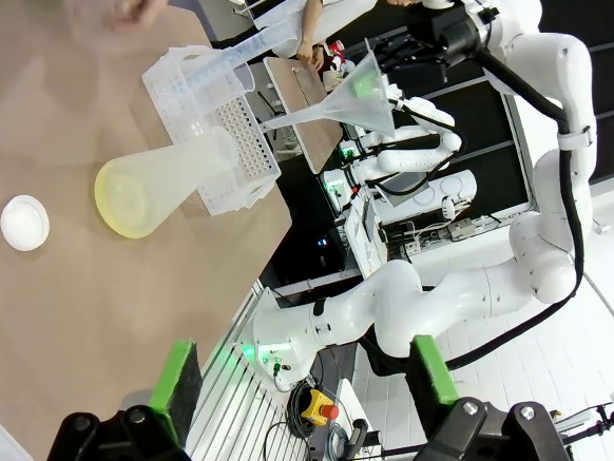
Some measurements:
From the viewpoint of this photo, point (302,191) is 1.89 m away.
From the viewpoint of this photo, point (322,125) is 2.21 m away.
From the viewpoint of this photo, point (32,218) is 0.31 m away.
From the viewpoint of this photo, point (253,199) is 0.63 m away.
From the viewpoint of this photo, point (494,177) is 4.25 m away.
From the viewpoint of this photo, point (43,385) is 0.27 m away.
